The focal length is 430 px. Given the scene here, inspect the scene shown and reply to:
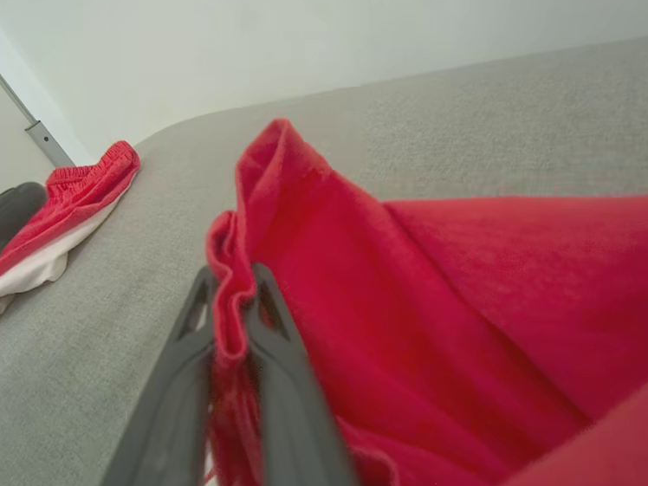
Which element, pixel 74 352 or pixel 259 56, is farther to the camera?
pixel 259 56

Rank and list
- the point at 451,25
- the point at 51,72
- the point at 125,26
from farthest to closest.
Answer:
the point at 51,72, the point at 125,26, the point at 451,25

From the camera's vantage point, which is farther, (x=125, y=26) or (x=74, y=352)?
(x=125, y=26)

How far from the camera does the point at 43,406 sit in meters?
0.21

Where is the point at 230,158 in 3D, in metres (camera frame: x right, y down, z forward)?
(-0.077, -0.070, 0.343)

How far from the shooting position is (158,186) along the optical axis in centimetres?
35.4

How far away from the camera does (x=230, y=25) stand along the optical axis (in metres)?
0.57

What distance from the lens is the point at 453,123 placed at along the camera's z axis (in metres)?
0.27

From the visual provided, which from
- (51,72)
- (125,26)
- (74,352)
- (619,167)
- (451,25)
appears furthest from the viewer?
(51,72)

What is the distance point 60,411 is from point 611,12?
0.51 m

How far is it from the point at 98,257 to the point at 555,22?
450mm

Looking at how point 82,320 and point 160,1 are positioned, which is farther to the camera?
point 160,1

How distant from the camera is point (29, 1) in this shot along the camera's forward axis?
0.70m

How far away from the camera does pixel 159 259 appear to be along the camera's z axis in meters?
0.26

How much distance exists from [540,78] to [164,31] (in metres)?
0.56

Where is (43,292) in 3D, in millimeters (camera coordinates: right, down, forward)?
(-211, 38, 292)

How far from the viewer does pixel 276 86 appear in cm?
60.7

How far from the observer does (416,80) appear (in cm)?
34.4

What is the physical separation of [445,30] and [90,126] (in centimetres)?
77.9

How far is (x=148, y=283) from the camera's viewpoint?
24.4cm

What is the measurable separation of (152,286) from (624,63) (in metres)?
0.30

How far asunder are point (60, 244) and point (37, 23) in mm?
707

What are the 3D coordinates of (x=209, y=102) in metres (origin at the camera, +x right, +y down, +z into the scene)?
(-0.191, -0.234, 0.687)
